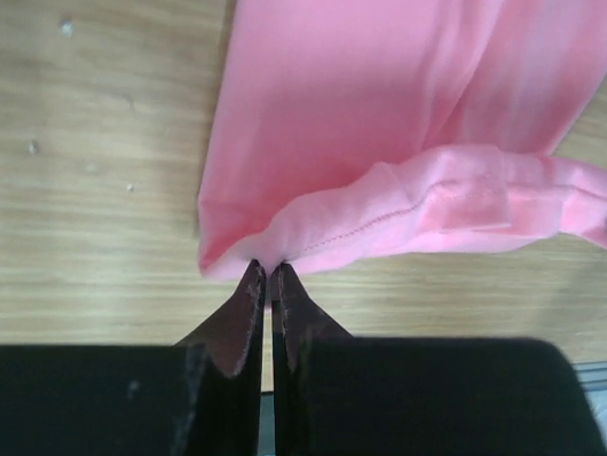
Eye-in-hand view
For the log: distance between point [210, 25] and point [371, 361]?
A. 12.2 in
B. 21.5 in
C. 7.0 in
C
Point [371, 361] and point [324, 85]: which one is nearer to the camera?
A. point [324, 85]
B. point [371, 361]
B
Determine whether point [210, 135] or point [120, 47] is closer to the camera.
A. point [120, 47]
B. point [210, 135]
A
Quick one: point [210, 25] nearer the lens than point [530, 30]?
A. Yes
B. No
A
